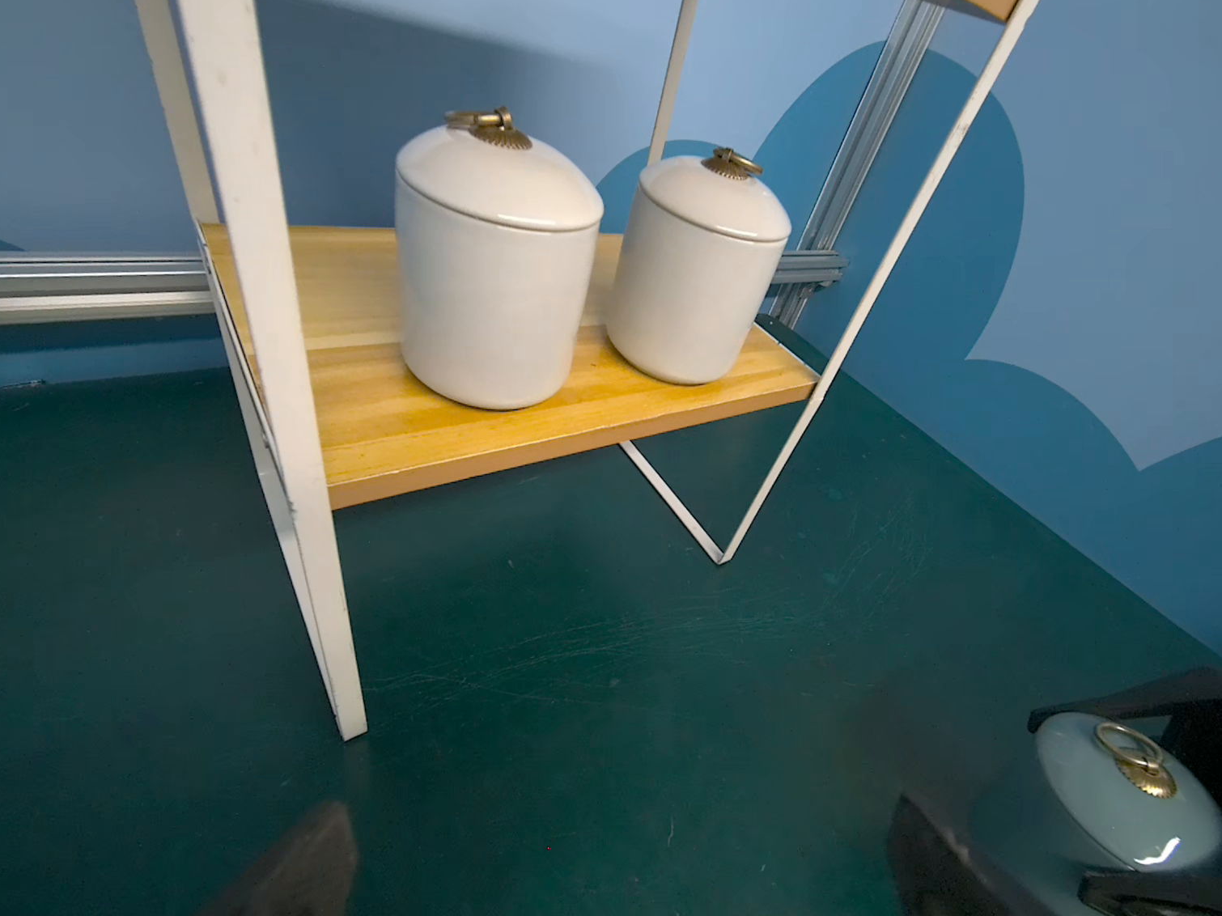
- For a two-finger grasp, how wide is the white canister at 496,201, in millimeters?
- approximately 70 mm
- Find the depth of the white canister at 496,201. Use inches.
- approximately 6.9 in
